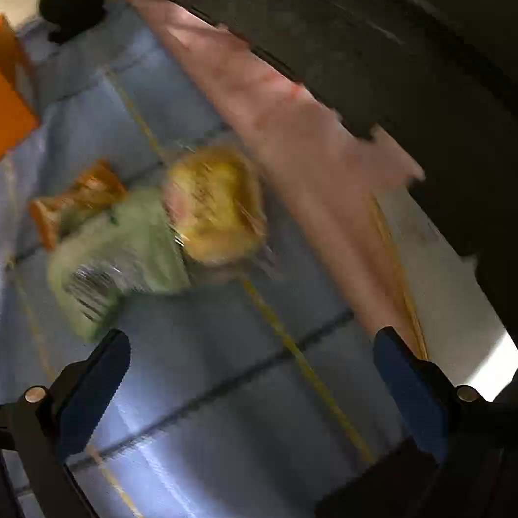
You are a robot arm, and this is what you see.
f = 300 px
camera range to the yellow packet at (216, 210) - 20 centimeters.
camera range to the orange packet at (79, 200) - 22 centimeters.
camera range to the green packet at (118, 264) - 20 centimeters.
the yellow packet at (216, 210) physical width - 7 centimeters.
